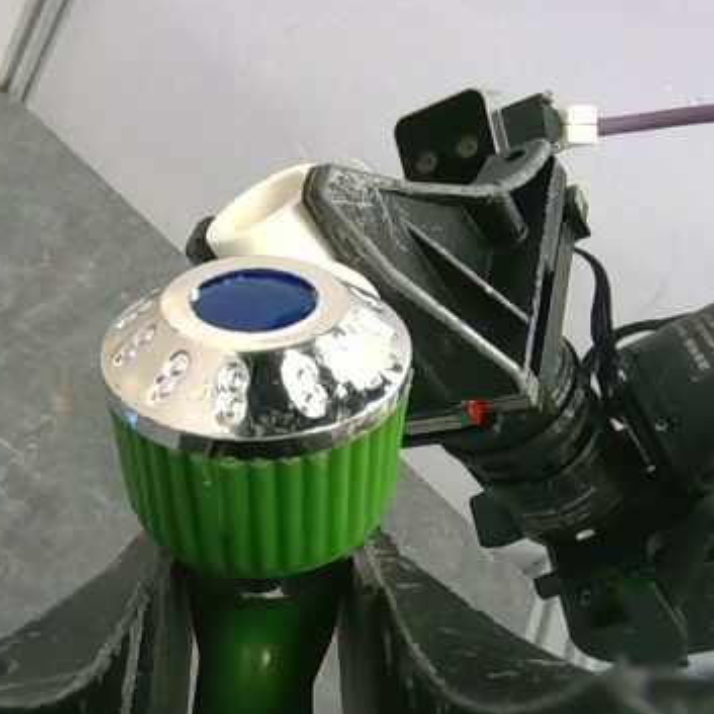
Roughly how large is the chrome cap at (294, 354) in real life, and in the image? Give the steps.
True size ≈ 3.9 cm
Opposite edges: (102, 354), (411, 354)
Size in the image = 411 − 102 = 309 px
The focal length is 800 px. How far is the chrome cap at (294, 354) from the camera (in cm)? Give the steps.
Distance = focal length × true size / size in the image = 800 × 3.9 / 309 = 10.1 cm
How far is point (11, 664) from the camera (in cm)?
7.5
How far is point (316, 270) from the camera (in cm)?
10.6
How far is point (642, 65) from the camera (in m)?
0.596
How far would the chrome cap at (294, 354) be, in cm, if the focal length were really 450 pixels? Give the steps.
Distance = focal length × true size / size in the image = 450 × 3.9 / 309 = 5.7 cm
